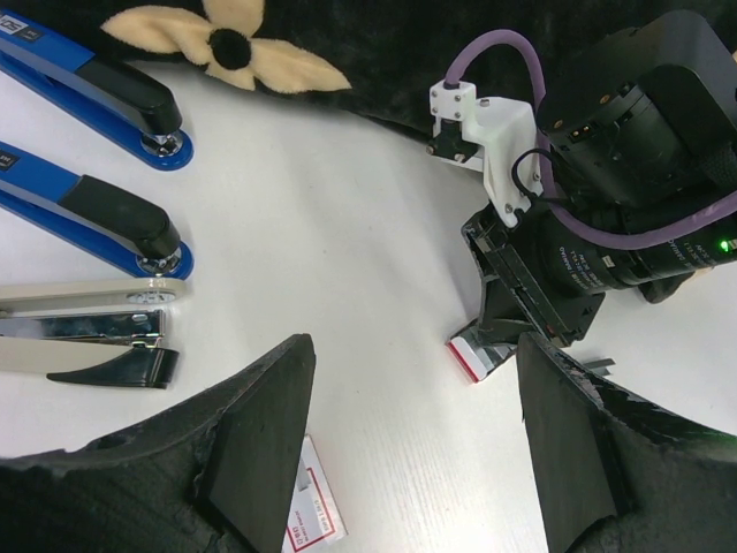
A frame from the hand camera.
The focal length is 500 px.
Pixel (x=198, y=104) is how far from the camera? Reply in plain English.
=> Somewhere near 41.6 cm.
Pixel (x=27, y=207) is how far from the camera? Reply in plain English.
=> Somewhere near 35.1 cm.
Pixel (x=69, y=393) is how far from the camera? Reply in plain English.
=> Somewhere near 32.4 cm.
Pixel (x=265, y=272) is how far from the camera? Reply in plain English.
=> Somewhere near 37.8 cm.
